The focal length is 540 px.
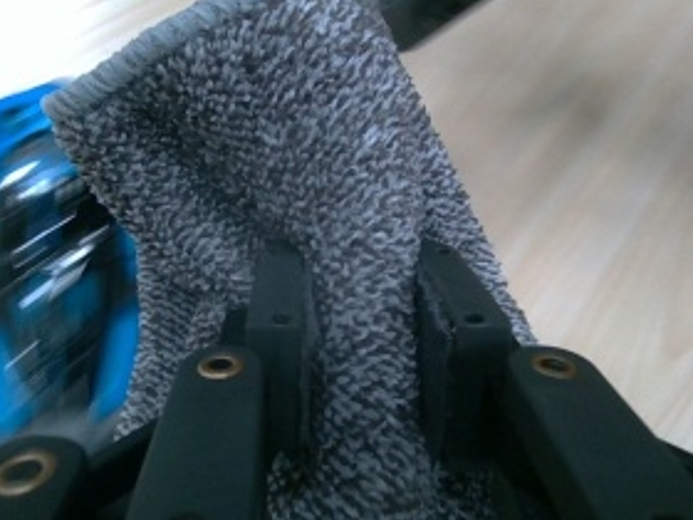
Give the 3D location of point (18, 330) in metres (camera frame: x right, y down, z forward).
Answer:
(-0.098, 0.021, 0.152)

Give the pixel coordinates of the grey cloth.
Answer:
[298,162]

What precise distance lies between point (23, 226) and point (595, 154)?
24.7 cm

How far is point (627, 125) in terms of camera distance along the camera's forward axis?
0.914 ft

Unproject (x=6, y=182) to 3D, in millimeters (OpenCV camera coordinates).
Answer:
(-117, -27, 174)

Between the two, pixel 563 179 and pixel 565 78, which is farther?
pixel 565 78

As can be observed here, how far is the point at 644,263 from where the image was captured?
242 millimetres

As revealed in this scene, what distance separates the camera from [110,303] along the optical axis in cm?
16.2

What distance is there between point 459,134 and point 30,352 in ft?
0.649

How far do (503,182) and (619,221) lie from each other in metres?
0.054

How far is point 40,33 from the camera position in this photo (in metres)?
0.236

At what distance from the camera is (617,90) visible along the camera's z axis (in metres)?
0.289

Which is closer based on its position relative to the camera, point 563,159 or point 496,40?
point 563,159

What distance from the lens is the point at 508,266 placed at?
22.8cm

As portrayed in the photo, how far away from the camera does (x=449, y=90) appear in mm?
267

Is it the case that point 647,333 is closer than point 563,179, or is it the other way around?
point 647,333

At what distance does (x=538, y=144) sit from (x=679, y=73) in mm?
110

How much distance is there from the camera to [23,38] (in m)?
0.234
